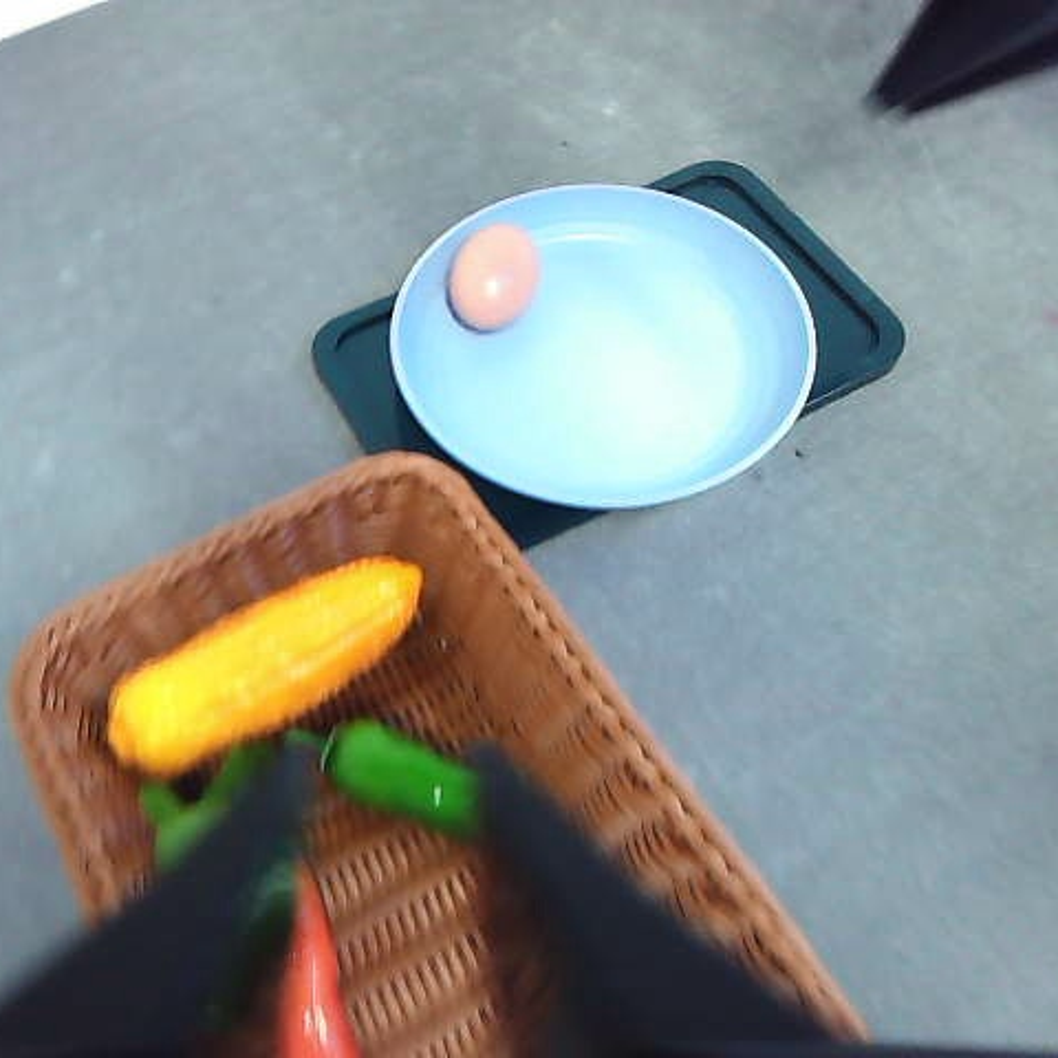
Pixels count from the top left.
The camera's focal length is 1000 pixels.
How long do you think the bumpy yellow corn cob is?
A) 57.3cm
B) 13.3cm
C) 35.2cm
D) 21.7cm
B) 13.3cm

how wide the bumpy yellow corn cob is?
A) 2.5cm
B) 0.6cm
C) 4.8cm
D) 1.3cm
C) 4.8cm

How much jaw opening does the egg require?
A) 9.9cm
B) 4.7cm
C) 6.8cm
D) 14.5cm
B) 4.7cm

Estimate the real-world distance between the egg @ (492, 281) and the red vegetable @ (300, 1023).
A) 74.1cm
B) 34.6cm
B) 34.6cm

